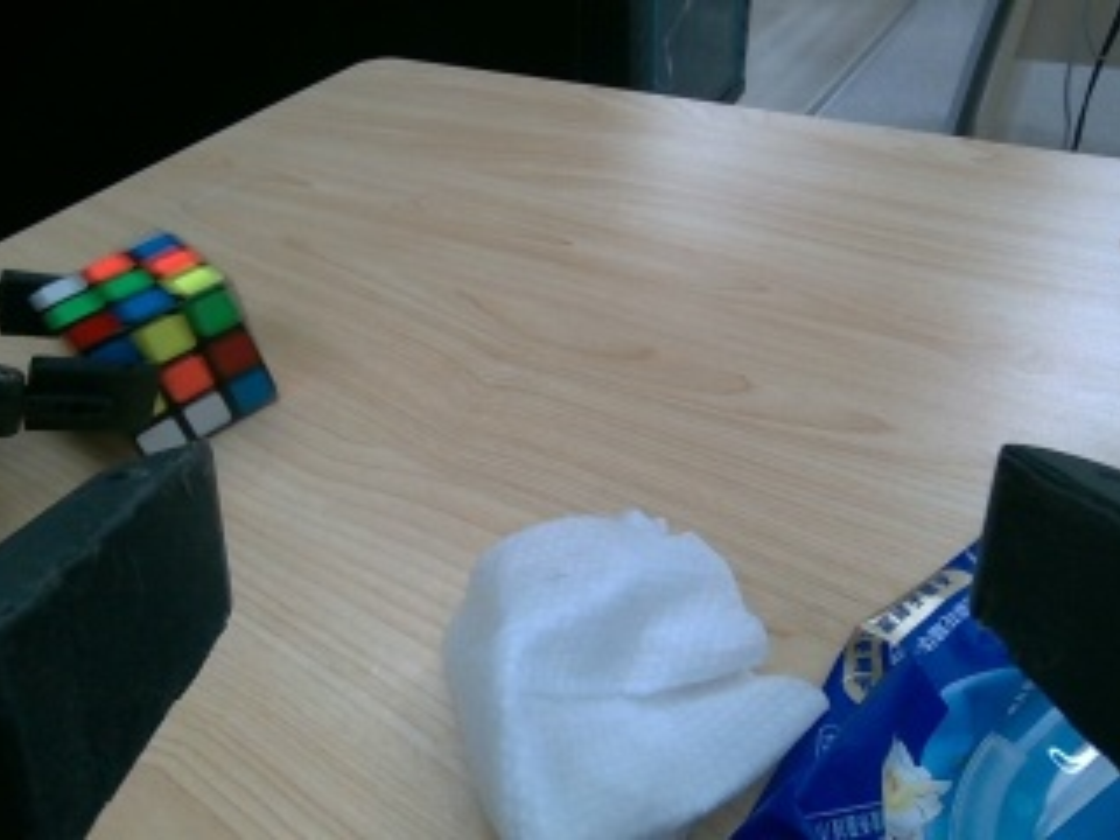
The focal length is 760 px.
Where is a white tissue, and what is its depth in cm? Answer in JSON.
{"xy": [624, 726], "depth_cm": 17.3}
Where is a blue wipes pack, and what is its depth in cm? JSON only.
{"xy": [939, 757], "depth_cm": 15.8}
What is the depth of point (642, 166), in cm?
42.8
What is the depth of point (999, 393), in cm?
27.1
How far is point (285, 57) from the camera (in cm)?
113.5
